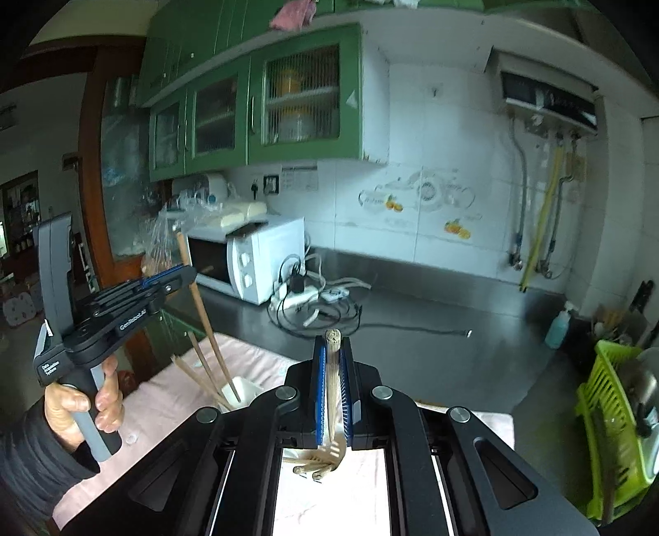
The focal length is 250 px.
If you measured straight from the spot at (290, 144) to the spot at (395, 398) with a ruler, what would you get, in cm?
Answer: My estimate is 70.0cm.
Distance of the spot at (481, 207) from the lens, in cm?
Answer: The depth is 73.9cm.
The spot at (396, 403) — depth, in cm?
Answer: Approximately 7.3cm.
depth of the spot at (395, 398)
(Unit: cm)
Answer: The depth is 7.5cm.
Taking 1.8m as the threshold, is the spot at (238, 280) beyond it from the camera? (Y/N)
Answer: N
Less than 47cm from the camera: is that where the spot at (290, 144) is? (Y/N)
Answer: N
